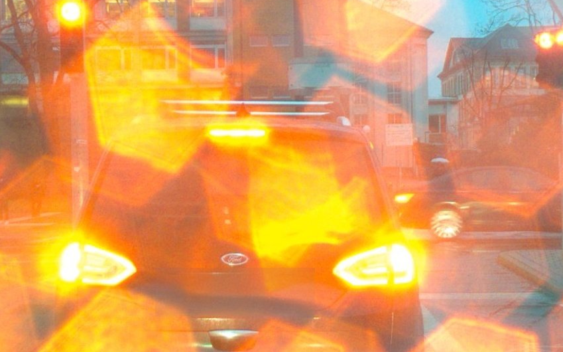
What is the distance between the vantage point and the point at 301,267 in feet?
15.5

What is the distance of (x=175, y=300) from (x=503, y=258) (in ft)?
27.7

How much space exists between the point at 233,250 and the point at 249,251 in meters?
0.08

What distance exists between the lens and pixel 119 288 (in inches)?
185

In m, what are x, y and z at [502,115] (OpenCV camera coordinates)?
(2.61, -0.67, 12.52)

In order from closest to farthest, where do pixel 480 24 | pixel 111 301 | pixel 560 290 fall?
pixel 111 301 < pixel 560 290 < pixel 480 24

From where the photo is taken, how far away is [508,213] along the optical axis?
12567 millimetres

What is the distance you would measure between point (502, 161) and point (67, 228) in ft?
28.5

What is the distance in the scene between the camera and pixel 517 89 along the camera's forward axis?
41.1ft

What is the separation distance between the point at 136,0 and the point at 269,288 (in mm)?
8559

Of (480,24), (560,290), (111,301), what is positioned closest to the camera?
(111,301)

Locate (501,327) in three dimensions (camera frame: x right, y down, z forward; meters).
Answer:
(2.58, 1.69, 12.50)

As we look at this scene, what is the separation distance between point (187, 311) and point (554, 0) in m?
12.0

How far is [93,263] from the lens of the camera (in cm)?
469

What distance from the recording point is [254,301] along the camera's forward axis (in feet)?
15.3

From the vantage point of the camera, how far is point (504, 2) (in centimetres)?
1552

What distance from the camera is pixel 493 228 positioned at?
12.5 metres

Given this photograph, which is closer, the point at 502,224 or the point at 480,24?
the point at 502,224

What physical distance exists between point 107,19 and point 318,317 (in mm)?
8638

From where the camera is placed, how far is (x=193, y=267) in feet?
15.5

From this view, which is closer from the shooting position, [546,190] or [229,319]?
[229,319]

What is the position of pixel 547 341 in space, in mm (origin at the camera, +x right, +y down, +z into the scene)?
(3077, 1819, 12311)

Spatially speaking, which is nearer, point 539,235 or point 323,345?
point 323,345
